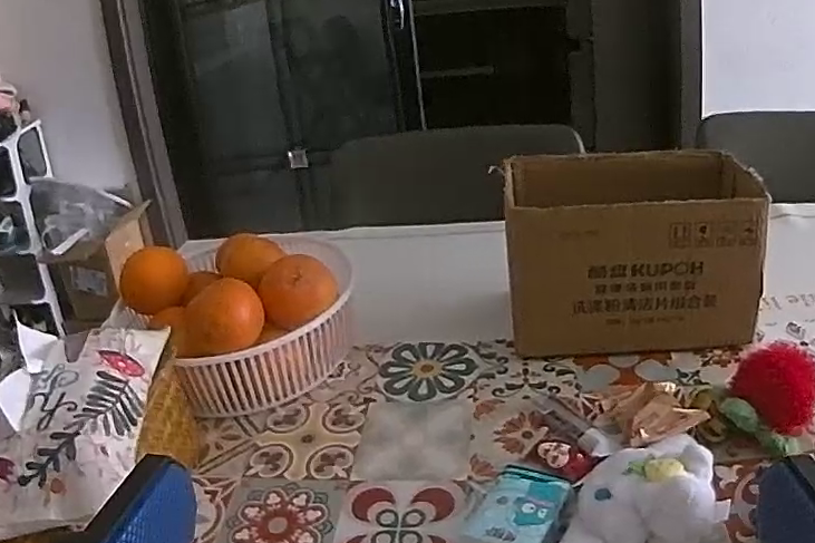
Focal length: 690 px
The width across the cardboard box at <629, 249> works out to 228 mm.
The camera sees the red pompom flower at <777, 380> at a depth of 478 mm.
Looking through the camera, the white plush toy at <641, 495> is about 405 mm away.
